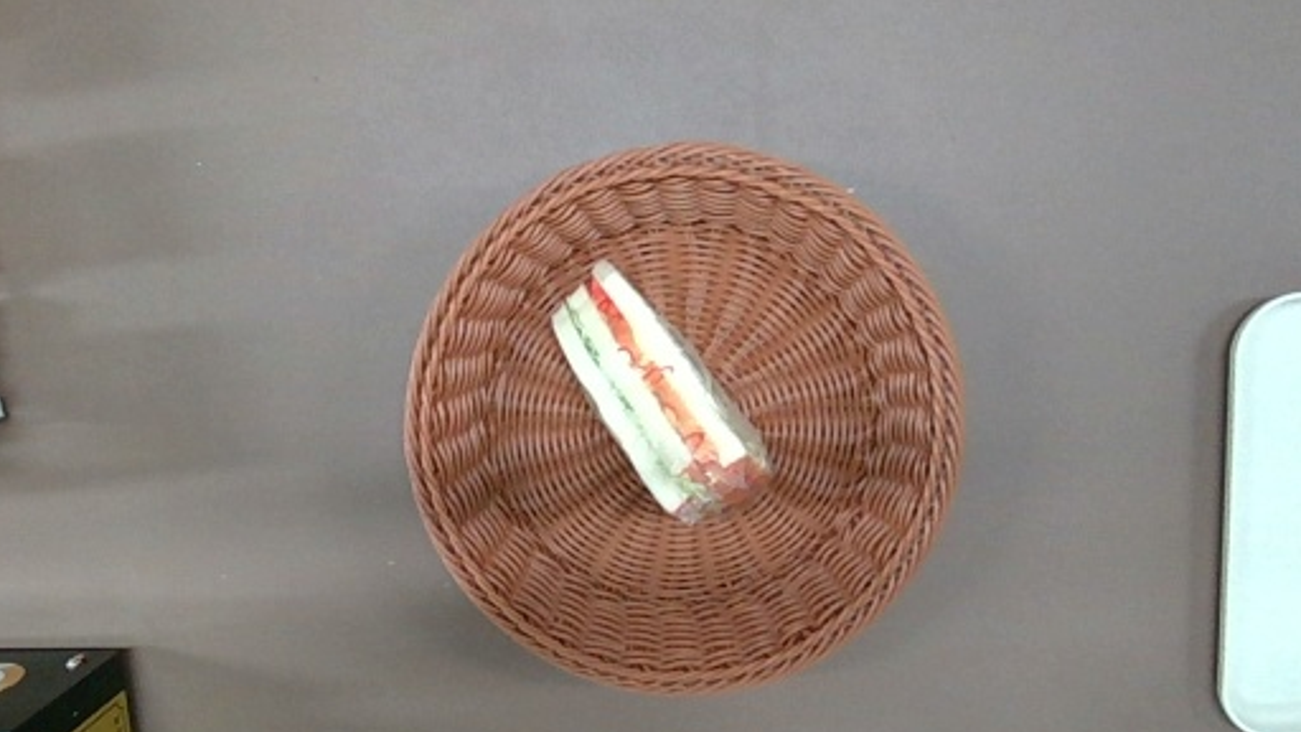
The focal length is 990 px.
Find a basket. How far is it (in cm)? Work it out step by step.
Position in the image: (855, 522)
Endpoints: (405, 418), (961, 418)
Span in the image = 961 - 405 = 556 px
Real span ≈ 29.3 cm
Distance from the camera = focal length × real span / span in the image = 990 × 29.3 / 556 = 52.2 cm
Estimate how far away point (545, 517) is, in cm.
57.7
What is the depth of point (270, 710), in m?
0.62
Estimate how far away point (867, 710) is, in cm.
60.4
